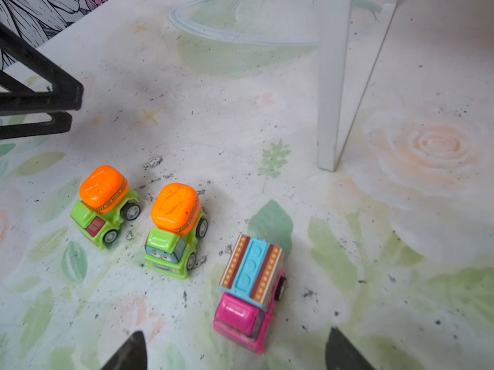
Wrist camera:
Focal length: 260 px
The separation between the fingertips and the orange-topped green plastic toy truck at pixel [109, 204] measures 13.1 centimetres.
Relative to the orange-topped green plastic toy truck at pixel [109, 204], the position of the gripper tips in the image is lower.
